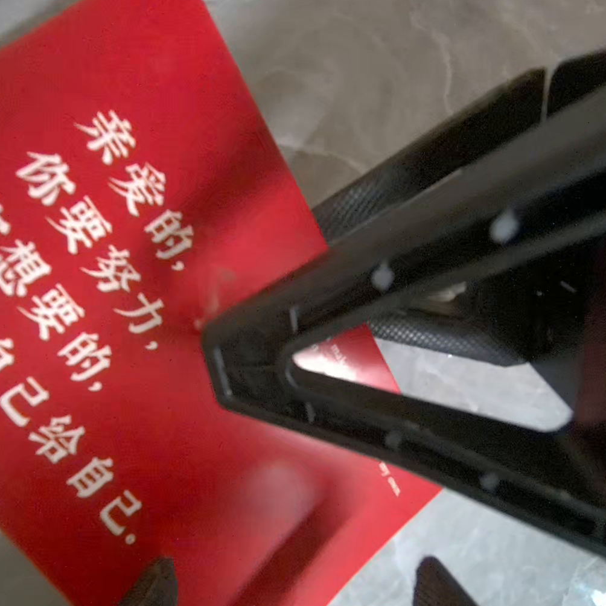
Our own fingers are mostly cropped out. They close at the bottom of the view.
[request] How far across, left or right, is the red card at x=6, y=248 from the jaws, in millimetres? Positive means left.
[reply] 58
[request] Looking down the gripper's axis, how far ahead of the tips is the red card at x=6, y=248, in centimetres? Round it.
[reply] 2
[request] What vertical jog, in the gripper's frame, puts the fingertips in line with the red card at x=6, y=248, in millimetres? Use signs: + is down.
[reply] -69
